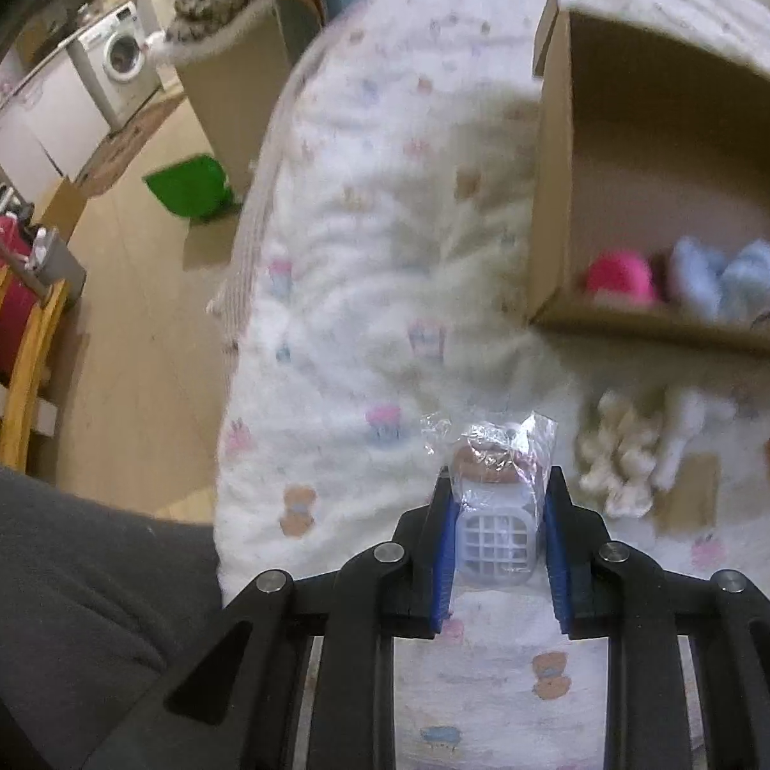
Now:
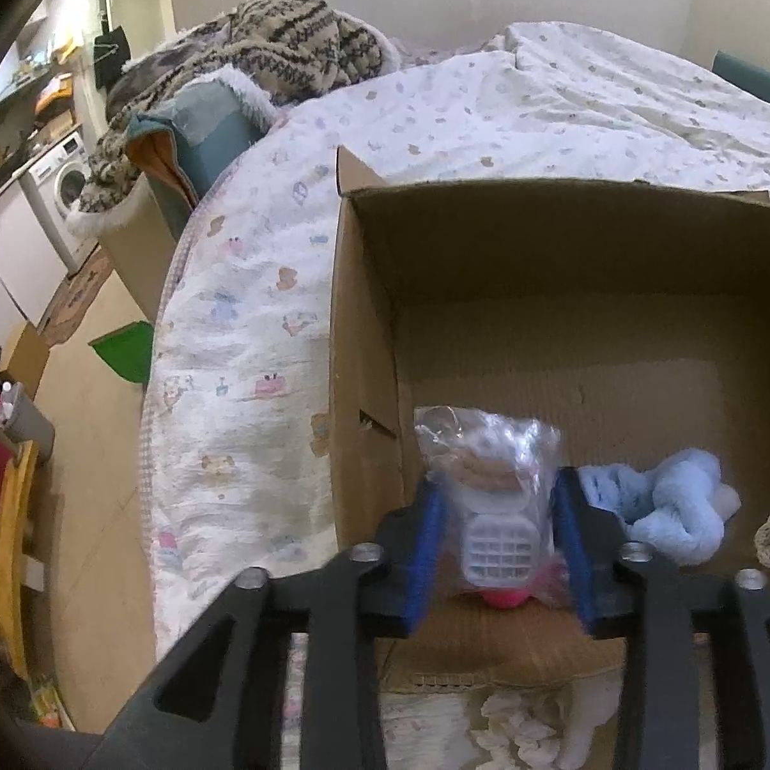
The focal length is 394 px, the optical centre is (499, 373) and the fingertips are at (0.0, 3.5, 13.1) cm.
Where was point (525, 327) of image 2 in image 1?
[644, 146]
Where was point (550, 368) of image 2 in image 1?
[660, 178]
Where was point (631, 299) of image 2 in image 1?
[718, 151]
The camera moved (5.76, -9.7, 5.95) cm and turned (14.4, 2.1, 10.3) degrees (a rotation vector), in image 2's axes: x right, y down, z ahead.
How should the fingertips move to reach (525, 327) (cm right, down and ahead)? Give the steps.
Same point in image 1: (644, 146)
Lens distortion: too large to triangulate
Depth by eye ~ 23.5 cm
Right of the camera = (x - centre x) * depth / focal length = (525 - 499) * 23.5 / 394 = 1.6 cm
Down from the camera = (y - centre y) * depth / focal length = (327 - 373) * 23.5 / 394 = -2.7 cm
From the fingertips = (right, down, depth) - fingertips = (1.6, -2.7, 23.5) - (0.0, 3.5, 13.1) = (1.6, -6.2, 10.4) cm
Between the fingers? no
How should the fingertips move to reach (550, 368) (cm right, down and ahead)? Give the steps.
Same point in image 1: (660, 178)
Lens distortion: too large to triangulate
Depth by eye ~ 22.9 cm
Right of the camera = (x - centre x) * depth / focal length = (550 - 499) * 22.9 / 394 = 3.0 cm
Down from the camera = (y - centre y) * depth / focal length = (368 - 373) * 22.9 / 394 = -0.3 cm
From the fingertips = (right, down, depth) - fingertips = (3.0, -0.3, 22.9) - (0.0, 3.5, 13.1) = (3.0, -3.8, 9.8) cm
Between the fingers? no
